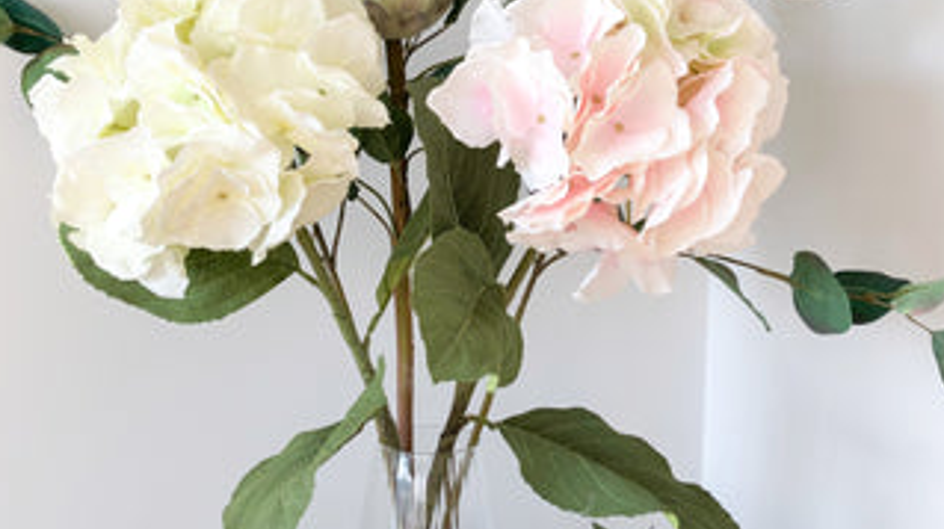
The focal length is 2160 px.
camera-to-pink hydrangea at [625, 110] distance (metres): 1.01
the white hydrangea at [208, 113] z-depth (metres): 1.00
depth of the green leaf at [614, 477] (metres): 1.10
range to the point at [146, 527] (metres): 1.29
